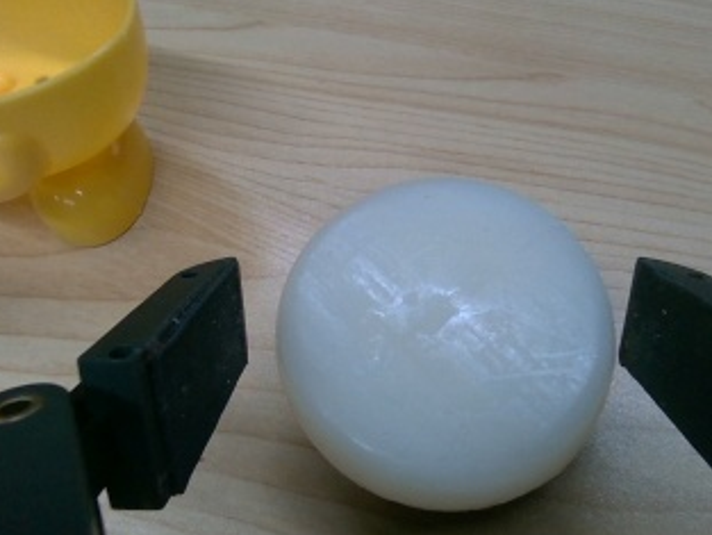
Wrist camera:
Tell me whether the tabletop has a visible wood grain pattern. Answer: Yes, it does.
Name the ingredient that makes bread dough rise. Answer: Yeast
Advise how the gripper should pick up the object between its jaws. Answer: Close the jaws evenly around its widest part, since its smooth surface could slip.
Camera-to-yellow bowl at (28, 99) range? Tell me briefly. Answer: It's about 10 centimeters away.
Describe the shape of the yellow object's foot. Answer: Rounded and bulbous
